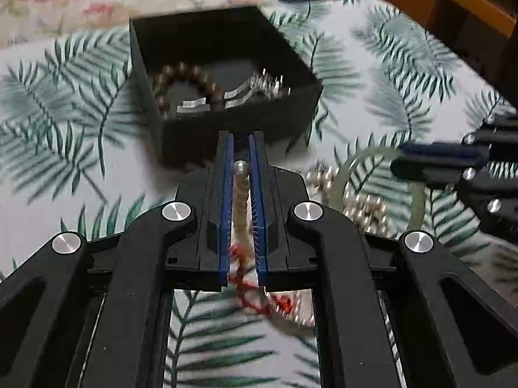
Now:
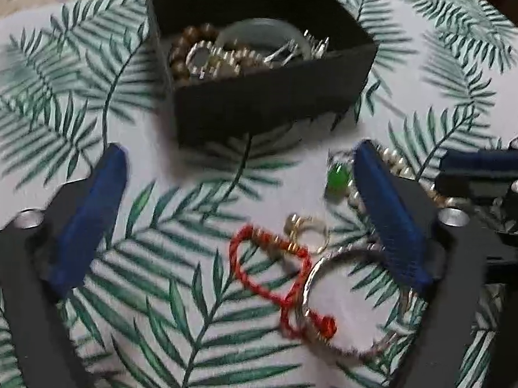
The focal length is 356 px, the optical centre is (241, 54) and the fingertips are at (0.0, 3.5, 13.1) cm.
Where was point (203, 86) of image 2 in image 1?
[185, 120]
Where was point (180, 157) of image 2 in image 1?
[164, 175]
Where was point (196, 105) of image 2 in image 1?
[176, 134]
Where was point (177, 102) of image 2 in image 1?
[162, 133]
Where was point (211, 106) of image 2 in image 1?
[189, 135]
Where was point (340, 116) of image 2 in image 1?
[292, 141]
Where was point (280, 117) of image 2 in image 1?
[244, 142]
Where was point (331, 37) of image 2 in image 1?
[285, 76]
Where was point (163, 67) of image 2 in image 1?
[149, 102]
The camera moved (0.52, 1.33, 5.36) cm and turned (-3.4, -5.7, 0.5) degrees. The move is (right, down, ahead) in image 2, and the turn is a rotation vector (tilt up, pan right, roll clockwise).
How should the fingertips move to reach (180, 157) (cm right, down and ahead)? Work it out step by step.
In image 1: (164, 175)
Lens distortion: too large to triangulate
Depth ~ 20.3 cm
Right of the camera ~ -3.6 cm
Down from the camera ~ 6.1 cm
Offset = (right, down, depth) - fingertips = (-3.6, 6.1, 20.3) - (0.0, 3.5, 13.1) = (-3.6, 2.6, 7.2) cm
Is that point where the fingertips would close? no
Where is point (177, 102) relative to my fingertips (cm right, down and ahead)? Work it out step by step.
In image 1: (162, 133)
Lens distortion: too large to triangulate
Depth ~ 17.8 cm
Right of the camera = (x - centre x) * depth / focal length = (177 - 241) * 17.8 / 356 = -3.2 cm
Down from the camera = (y - centre y) * depth / focal length = (102 - 54) * 17.8 / 356 = 2.4 cm
Offset = (right, down, depth) - fingertips = (-3.2, 2.4, 17.8) - (0.0, 3.5, 13.1) = (-3.2, -1.1, 4.7) cm
Is that point where the fingertips would close? no
